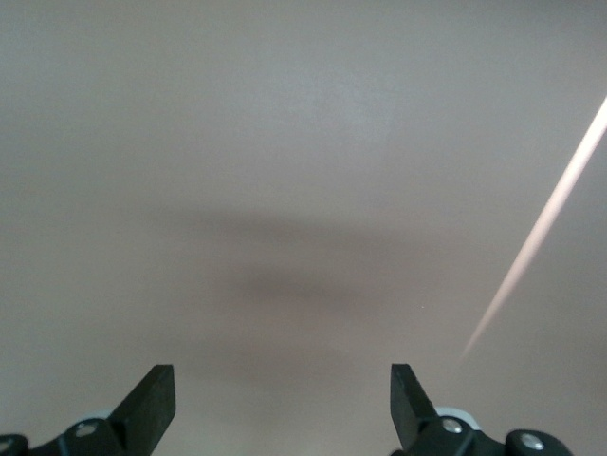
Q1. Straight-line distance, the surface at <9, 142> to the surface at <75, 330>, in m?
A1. 0.294 m

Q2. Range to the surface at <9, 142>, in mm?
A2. 519 mm

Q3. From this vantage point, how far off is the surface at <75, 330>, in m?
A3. 0.575 m

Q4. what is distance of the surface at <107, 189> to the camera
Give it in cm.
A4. 53.0 cm

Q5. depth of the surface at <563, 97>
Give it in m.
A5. 0.490 m

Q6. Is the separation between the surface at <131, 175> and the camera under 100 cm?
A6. Yes

